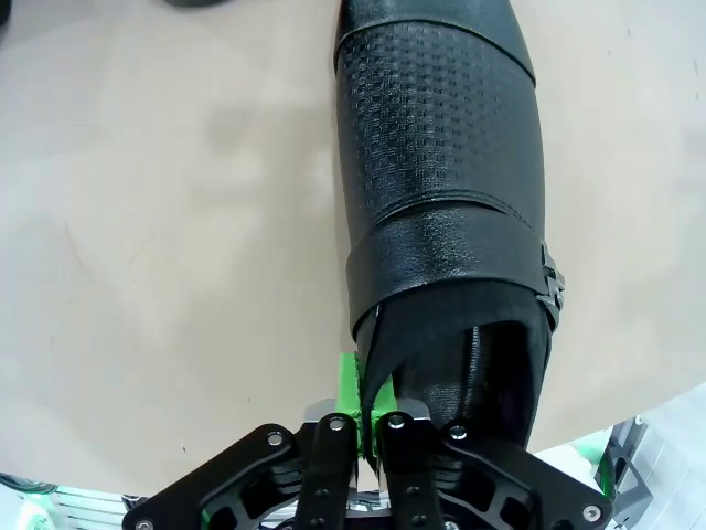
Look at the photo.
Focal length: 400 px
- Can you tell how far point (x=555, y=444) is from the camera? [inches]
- Roughly 10.1 in.
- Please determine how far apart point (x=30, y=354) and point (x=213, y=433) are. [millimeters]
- They're about 130 mm apart.
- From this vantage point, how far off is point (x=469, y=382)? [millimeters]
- About 139 mm.
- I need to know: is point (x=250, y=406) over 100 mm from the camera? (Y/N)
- Y
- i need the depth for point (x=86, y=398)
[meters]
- 0.201 m, roughly.
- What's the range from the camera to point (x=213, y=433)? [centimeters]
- I'd say 21.6 cm.
